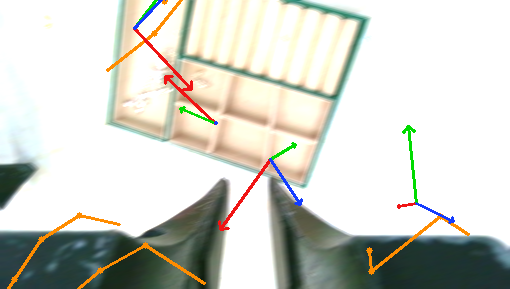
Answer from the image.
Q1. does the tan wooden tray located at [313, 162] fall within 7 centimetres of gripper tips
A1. nope

